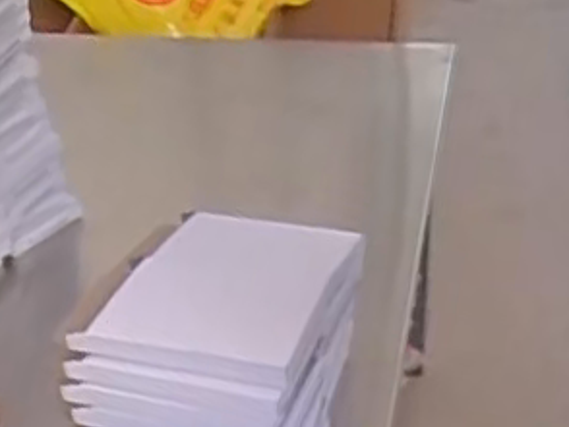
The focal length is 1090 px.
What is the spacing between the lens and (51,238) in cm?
105.1

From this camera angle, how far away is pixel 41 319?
0.97 meters

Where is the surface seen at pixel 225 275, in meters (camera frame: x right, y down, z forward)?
(-0.039, 0.041, 0.719)

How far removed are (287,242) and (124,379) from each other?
153 mm

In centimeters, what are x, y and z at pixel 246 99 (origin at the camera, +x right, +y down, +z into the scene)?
(-5.1, -15.0, 144.8)

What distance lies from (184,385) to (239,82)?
2.783 ft

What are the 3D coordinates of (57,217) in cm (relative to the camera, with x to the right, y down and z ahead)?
(-21.4, 0.3, 101.4)

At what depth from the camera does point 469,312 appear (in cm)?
158.9

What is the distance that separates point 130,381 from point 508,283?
1063 millimetres

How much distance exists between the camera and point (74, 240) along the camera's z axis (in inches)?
41.85

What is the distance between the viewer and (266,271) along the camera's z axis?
0.72 m

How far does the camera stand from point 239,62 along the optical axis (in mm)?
1412

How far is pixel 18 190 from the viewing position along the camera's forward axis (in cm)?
96.2

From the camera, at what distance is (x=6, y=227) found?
94.6cm

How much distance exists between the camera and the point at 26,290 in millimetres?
967
